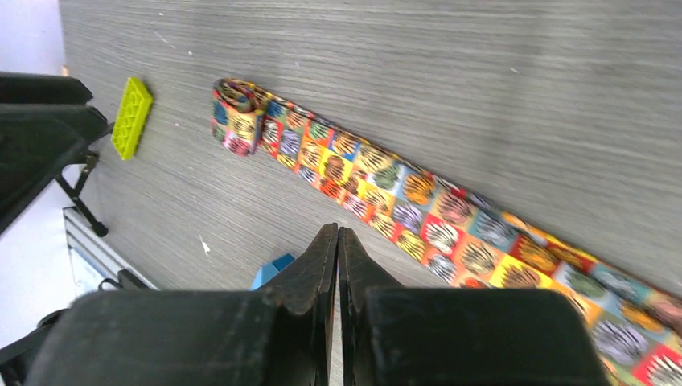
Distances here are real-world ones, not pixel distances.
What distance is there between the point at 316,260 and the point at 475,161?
125mm

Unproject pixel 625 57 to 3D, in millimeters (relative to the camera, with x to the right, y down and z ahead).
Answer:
(118, -57, 144)

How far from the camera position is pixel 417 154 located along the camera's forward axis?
207mm

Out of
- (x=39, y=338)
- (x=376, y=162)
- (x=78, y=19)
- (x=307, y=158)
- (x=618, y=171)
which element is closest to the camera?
(x=618, y=171)

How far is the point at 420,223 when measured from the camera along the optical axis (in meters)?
0.204

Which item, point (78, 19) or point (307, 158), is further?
point (78, 19)

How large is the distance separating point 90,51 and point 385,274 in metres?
0.501

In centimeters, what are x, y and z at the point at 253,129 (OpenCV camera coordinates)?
(-6.4, -4.7, 24.9)

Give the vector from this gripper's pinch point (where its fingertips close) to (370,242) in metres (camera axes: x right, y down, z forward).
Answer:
(0.022, 0.016, 0.090)

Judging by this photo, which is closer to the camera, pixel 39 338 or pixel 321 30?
pixel 321 30

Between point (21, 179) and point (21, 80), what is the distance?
53mm

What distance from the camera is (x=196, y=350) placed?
0.030 meters

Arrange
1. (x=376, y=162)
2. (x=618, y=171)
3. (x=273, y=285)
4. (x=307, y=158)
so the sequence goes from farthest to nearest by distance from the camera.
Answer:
1. (x=307, y=158)
2. (x=376, y=162)
3. (x=618, y=171)
4. (x=273, y=285)

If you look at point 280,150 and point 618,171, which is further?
point 280,150

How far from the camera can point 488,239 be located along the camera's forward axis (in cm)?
18.4

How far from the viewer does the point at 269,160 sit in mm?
280

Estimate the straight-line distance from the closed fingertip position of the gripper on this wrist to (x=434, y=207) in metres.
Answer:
0.073

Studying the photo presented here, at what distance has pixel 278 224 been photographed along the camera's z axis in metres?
0.290

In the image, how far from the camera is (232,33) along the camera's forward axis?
27.4cm

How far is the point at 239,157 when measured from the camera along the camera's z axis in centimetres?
30.2

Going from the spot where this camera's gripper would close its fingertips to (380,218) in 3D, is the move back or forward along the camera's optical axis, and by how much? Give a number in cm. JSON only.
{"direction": "forward", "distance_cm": 7.5}

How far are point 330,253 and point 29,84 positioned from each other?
17.5 centimetres

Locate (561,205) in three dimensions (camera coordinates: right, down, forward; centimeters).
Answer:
(10.7, 0.6, 16.9)

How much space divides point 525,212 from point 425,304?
170 mm

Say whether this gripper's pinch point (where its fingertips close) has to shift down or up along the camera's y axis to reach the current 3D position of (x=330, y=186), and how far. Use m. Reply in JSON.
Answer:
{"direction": "up", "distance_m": 0.022}

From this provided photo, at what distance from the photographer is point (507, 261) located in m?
0.181

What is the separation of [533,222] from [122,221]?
1.629ft
